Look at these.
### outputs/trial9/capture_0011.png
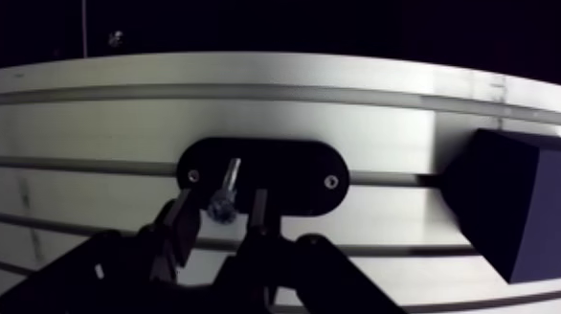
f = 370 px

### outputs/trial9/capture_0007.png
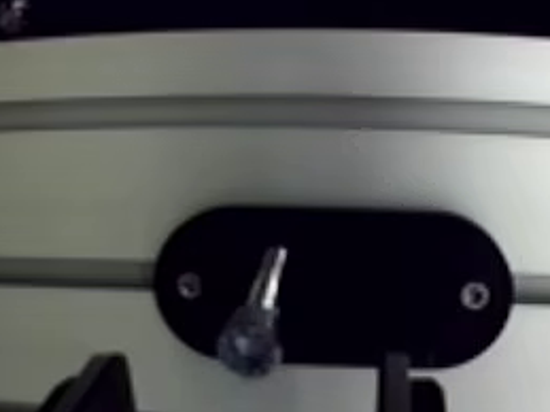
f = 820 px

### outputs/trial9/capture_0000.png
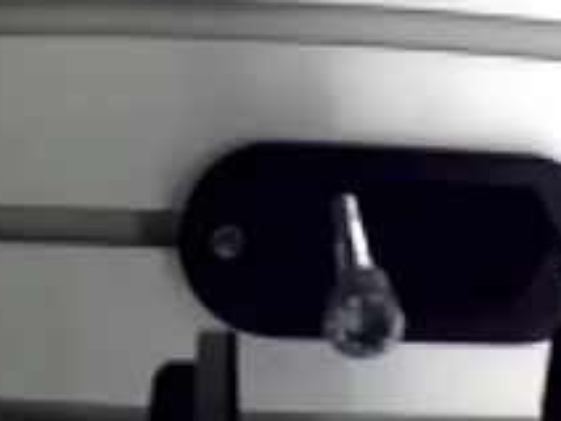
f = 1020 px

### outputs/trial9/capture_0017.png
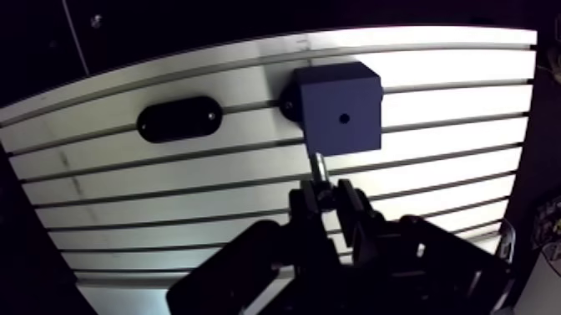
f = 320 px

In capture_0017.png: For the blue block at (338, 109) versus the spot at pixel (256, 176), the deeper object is the spot at pixel (256, 176).
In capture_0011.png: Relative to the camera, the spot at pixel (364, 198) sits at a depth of 23 cm.
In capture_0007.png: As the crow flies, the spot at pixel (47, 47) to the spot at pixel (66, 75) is 1 cm.
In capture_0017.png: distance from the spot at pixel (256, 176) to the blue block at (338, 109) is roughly 16 cm
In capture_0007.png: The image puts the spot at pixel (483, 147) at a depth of 23 cm.
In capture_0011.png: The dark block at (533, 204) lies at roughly 15 cm from the camera.
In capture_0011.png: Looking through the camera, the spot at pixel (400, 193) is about 22 cm away.
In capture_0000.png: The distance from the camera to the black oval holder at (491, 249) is 23 cm.
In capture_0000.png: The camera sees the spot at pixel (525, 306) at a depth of 23 cm.
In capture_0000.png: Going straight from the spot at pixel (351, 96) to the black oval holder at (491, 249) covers 5 cm.
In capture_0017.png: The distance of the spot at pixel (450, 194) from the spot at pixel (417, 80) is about 19 cm.
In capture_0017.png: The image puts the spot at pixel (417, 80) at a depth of 34 cm.
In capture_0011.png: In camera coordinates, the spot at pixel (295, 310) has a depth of 25 cm.
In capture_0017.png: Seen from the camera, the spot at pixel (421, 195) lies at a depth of 42 cm.
